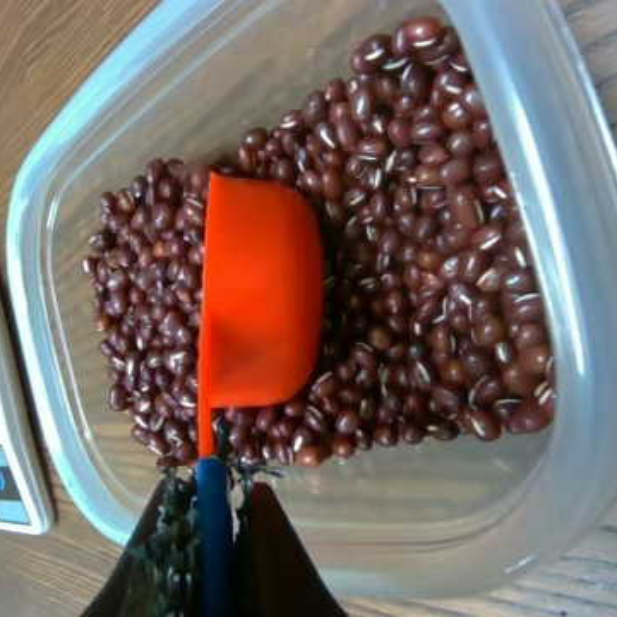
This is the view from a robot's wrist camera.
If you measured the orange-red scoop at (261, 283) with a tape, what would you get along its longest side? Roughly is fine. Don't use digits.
Two inches
